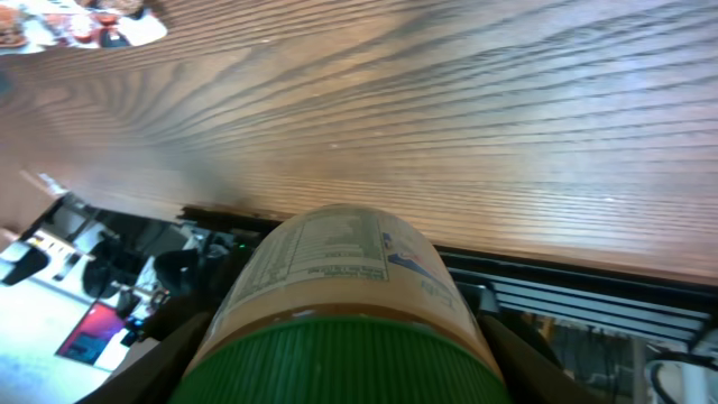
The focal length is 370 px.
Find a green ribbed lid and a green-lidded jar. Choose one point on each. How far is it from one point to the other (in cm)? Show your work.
Green ribbed lid: at (330, 359), depth ≈ 6.0 cm
Green-lidded jar: at (344, 327), depth ≈ 6.5 cm
Difference in the image plane ≈ 0.4 cm
Depth difference = 6.5 - 6.0 = 0.5 cm
Distance = sqrt(difference in the image plane^2 + depth difference^2) = sqrt(0.4^2 + 0.5^2) = 0.6 cm
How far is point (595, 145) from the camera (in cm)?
17.2
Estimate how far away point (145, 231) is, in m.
3.60
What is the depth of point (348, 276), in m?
0.08
